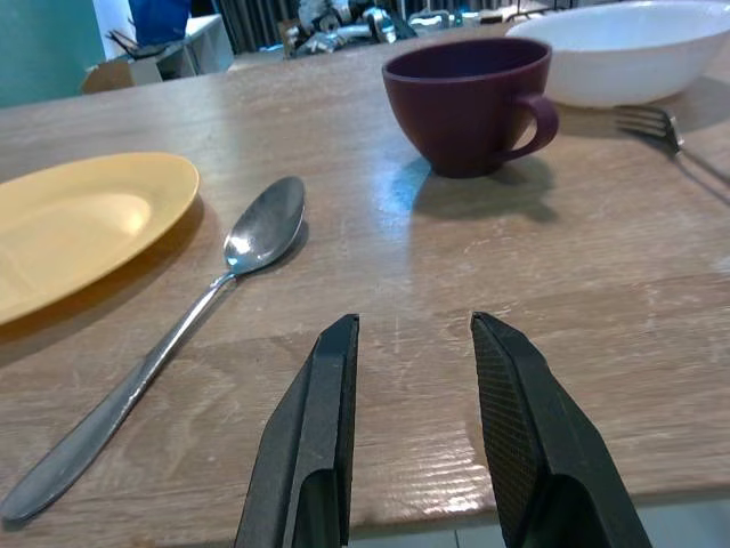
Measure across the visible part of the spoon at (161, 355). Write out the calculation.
Actual size: about 19.5 cm
Edges: (22, 523), (303, 187)
Size in pixels = sqrt((303 - 22)^2 + (523 - 187)^2) = 438 px
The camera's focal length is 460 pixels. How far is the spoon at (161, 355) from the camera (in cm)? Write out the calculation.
Depth = focal length * actual size / size in pixels = 460 * 19.5 / 438 = 20.5 cm
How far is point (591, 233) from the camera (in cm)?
21.5
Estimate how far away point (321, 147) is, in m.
0.35
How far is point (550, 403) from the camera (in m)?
0.07
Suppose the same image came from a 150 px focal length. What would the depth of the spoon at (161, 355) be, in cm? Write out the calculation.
Depth = focal length * actual size / size in pixels = 150 * 19.5 / 438 = 6.7 cm
